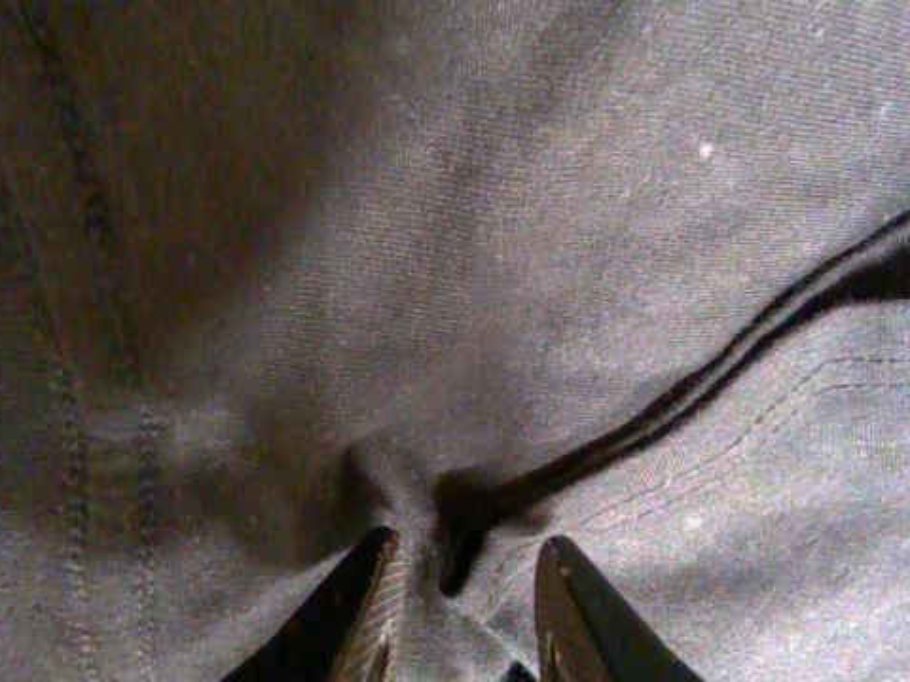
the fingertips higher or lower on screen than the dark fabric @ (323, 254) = lower
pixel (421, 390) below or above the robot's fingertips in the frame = above
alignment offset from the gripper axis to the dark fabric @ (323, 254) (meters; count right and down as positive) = (-0.02, -0.05)
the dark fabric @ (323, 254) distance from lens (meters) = 0.07
